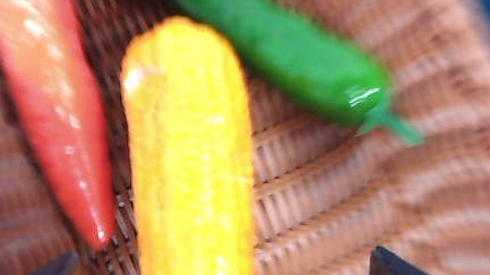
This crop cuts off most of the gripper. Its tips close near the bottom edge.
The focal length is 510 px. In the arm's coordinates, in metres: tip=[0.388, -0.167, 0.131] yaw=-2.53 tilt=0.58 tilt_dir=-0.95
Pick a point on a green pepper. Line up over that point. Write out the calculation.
Green pepper: pixel (320, 68)
Spot straight below the gripper: (232, 262)
Offset right in the image ≈ 0.035 m
Offset up in the image ≈ 0.073 m
Image right, in the arm's axes = (cos(yaw), sin(yaw)) = (cos(-2.53), sin(-2.53)) = (-0.819, -0.574)
Image up, in the arm's axes = (-sin(yaw), cos(yaw)) = (0.574, -0.819)
Move = offset right × image right + offset up × image up = 0.035 × (-0.819, -0.574) + 0.073 × (0.574, -0.819) = (0.013, -0.080) m
New position = tip + move = (0.388, -0.167) + (0.013, -0.080) = (0.401, -0.247) m
Distance to move = √(0.013² + (-0.080)²) = 0.081 m
Lined up to begin with (within 0.02 m)? 0.081 ≥ 0.02, so no
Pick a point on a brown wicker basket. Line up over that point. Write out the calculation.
Brown wicker basket: pixel (473, 204)
Spot straight below the gripper: (232, 262)
Offset right in the image ≈ 0.091 m
Offset up in the image ≈ 0.020 m
Image right, in the arm's axes = (cos(yaw), sin(yaw)) = (cos(-2.53), sin(-2.53)) = (-0.819, -0.574)
Image up, in the arm's axes = (-sin(yaw), cos(yaw)) = (0.574, -0.819)
Move = offset right × image right + offset up × image up = 0.091 × (-0.819, -0.574) + 0.020 × (0.574, -0.819) = (-0.063, -0.069) m
New position = tip + move = (0.388, -0.167) + (-0.063, -0.069) = (0.325, -0.236) m
Distance to move = √((-0.063)² + (-0.069)²) = 0.093 m
Lined up to begin with (within 0.02 m)? 0.093 ≥ 0.02, so no
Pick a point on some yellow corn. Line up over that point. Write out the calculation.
Yellow corn: pixel (185, 87)
Spot straight below the gripper: (232, 262)
Offset right in the image ≈ -0.016 m
Offset up in the image ≈ 0.060 m
Image right, in the arm's axes = (cos(yaw), sin(yaw)) = (cos(-2.53), sin(-2.53)) = (-0.819, -0.574)
Image up, in the arm's axes = (-sin(yaw), cos(yaw)) = (0.574, -0.819)
Move = offset right × image right + offset up × image up = -0.016 × (-0.819, -0.574) + 0.060 × (0.574, -0.819) = (0.048, -0.040) m
New position = tip + move = (0.388, -0.167) + (0.048, -0.040) = (0.436, -0.207) m
Distance to move = √(0.048² + (-0.040)²) = 0.062 m
Lined up to begin with (within 0.02 m)? 0.062 ≥ 0.02, so no
